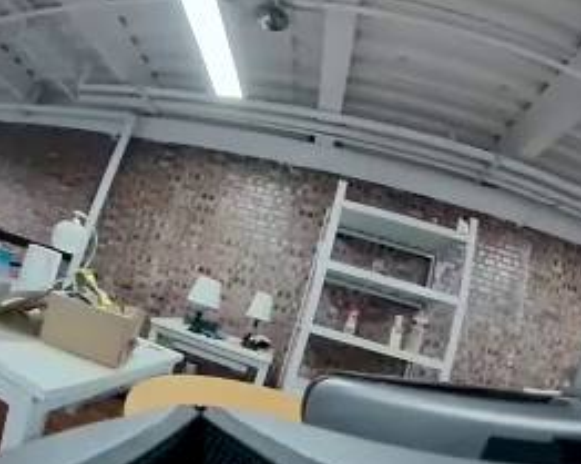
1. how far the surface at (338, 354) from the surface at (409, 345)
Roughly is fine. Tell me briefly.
Close to 0.6 m.
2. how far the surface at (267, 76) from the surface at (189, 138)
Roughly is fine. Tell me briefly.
Close to 1.0 m.
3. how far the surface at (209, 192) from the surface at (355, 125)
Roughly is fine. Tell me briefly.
Close to 1.4 m.
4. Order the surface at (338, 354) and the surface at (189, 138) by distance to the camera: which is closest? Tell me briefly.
Closer: the surface at (338, 354)
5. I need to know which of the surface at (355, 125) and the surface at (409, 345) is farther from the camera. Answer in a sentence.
The surface at (355, 125) is the farther one.
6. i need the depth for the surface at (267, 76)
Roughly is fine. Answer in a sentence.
It's 2.8 m away.
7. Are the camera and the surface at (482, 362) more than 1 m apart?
Yes
